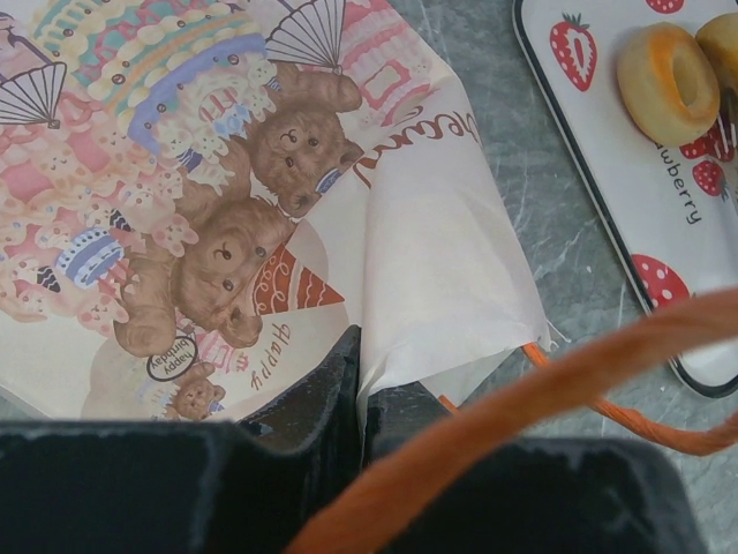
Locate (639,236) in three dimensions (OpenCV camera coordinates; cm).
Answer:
(21.4, -3.2, 38.3)

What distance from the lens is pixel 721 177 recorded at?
42.2cm

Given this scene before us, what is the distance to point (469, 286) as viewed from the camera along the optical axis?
0.14 m

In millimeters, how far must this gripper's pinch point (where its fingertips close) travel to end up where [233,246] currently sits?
117

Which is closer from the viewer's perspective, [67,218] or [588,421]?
[67,218]

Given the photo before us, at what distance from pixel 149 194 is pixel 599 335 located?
0.31m

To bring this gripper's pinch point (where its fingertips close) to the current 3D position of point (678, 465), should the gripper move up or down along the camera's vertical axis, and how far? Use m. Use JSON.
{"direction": "down", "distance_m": 0.123}

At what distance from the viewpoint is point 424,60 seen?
22.3 centimetres

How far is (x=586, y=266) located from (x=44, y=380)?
34.9 centimetres

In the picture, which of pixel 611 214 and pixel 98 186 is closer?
pixel 98 186

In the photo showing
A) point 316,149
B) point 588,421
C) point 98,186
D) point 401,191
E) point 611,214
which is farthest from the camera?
point 611,214

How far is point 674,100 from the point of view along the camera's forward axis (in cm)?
36.5

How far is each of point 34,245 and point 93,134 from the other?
0.06 metres

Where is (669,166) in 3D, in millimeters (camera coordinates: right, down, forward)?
(253, -92, 405)

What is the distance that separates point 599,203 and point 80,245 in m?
0.34

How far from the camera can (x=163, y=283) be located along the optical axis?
0.798ft

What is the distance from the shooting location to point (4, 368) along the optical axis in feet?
0.81

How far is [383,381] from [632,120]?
0.40 m

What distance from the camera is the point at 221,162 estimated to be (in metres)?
0.24

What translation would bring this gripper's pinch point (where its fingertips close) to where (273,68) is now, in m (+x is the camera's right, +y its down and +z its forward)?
(-0.045, -0.116, 0.086)

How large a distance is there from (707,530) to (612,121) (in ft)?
1.06

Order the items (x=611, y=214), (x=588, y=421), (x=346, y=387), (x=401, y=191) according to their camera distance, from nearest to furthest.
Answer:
(x=346, y=387), (x=401, y=191), (x=588, y=421), (x=611, y=214)

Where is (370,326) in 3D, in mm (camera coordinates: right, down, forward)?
(1, 13, 132)

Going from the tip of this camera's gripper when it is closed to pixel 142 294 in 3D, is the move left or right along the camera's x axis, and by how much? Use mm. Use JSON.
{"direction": "left", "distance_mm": 109}

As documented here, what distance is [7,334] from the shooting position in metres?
0.25

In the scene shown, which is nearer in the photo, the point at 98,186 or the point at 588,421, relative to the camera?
the point at 98,186

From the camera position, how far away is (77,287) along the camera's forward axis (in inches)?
9.59
